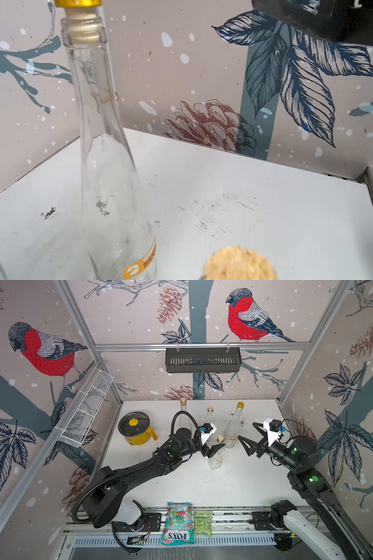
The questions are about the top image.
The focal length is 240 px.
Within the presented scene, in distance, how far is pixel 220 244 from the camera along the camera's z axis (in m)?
0.399

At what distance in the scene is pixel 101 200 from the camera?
21.1cm

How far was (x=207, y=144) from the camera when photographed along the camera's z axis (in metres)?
0.729

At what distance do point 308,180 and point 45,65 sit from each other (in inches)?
26.10

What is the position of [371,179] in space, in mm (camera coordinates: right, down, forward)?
(403, 84, 553)

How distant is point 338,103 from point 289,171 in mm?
166

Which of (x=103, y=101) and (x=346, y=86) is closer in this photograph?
(x=103, y=101)

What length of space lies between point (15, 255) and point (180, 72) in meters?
0.511

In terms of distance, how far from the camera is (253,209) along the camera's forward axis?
468mm

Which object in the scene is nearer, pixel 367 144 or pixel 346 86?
pixel 346 86

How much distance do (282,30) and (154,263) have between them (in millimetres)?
473

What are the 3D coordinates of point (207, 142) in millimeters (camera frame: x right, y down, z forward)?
(59, 11, 727)

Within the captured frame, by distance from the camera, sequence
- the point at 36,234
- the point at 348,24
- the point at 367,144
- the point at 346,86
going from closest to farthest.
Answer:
the point at 348,24
the point at 36,234
the point at 346,86
the point at 367,144

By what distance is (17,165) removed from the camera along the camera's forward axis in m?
0.548

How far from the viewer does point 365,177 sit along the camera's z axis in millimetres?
580

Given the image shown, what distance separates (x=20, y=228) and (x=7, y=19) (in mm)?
392

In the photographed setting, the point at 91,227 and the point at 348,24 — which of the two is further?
the point at 91,227

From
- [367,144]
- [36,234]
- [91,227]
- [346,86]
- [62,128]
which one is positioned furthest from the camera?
[62,128]

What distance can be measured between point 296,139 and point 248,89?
0.167m

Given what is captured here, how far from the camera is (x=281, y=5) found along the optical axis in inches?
6.03

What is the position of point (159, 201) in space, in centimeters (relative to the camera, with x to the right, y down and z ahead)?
(-5.5, 11.6, 47.8)

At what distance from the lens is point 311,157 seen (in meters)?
0.627

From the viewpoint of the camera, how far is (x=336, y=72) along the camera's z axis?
51.6 centimetres
